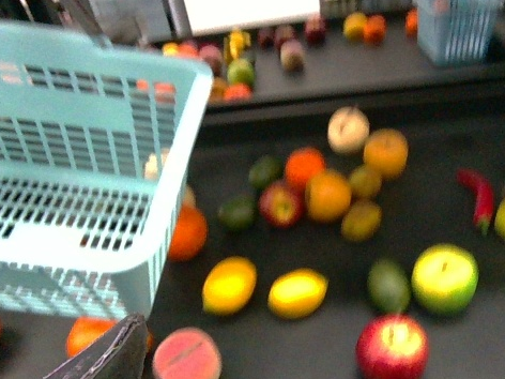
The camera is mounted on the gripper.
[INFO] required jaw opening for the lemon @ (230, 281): 7 cm.
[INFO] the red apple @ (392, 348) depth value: 47 cm.
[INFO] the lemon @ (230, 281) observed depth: 60 cm.
